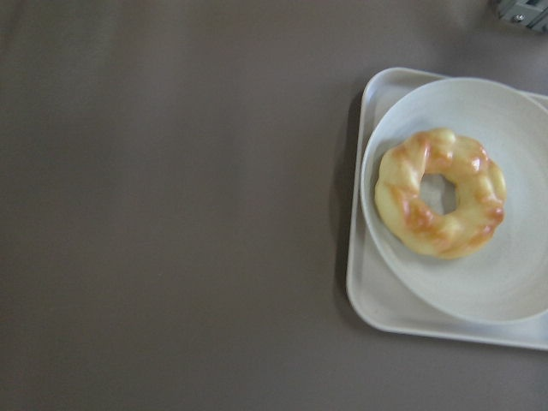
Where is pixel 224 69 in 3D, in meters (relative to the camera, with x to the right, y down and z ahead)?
(-0.040, -0.111, 0.321)

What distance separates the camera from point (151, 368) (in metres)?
0.269

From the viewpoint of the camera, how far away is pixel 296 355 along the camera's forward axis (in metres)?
0.285

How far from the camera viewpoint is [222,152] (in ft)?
1.005

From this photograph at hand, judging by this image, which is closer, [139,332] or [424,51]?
[139,332]

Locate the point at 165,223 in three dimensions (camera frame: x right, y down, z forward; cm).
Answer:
(-7.9, 1.1, 28.9)

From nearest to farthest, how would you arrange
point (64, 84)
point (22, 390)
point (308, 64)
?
point (22, 390), point (64, 84), point (308, 64)

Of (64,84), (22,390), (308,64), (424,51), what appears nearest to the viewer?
(22,390)

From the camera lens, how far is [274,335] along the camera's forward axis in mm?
286

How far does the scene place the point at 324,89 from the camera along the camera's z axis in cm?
33.1

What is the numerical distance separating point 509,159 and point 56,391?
37.9cm

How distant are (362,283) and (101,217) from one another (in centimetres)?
19.7

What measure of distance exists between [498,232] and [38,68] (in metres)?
0.378

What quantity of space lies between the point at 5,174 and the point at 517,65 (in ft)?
1.438

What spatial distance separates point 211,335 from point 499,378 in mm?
222

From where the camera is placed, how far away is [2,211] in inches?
10.78

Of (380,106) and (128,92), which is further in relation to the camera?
(380,106)

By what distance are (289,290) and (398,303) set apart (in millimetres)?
84

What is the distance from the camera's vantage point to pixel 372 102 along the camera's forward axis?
1.095 feet

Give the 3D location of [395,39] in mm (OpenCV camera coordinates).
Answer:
(107, -149, 353)

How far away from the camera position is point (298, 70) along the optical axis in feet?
1.086

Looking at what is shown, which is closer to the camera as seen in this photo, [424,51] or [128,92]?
[128,92]

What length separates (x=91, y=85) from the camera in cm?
30.1
